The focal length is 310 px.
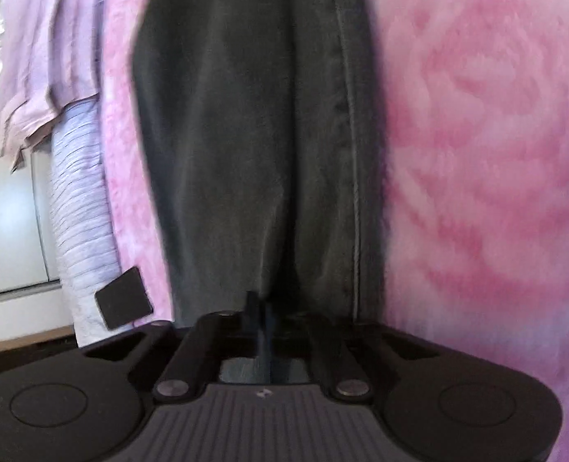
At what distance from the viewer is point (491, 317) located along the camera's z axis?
0.230 feet

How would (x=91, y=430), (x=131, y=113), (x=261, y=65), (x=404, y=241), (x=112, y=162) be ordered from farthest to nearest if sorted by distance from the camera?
1. (x=112, y=162)
2. (x=131, y=113)
3. (x=261, y=65)
4. (x=404, y=241)
5. (x=91, y=430)

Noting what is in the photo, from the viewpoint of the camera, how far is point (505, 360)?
67 mm

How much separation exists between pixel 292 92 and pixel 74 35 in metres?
0.62

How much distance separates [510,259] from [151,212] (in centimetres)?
31.5

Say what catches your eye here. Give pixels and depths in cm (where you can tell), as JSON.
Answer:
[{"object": "pink blanket", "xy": [488, 148], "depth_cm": 6.4}, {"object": "dark jeans", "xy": [253, 136]}]

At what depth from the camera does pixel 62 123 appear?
0.46m

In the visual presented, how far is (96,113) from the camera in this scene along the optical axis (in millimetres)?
478

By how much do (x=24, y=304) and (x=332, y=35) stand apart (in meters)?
2.01

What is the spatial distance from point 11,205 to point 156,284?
5.598ft

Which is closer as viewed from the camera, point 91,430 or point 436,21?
point 91,430

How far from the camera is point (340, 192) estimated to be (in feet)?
0.34

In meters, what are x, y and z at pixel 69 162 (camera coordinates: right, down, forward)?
(-0.406, -0.130, 0.464)

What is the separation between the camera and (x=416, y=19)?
68mm

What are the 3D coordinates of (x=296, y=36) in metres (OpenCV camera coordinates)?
(0.006, -0.078, 0.104)

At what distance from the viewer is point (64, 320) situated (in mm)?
1443

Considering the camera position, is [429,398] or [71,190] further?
[71,190]

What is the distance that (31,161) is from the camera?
4.333 ft
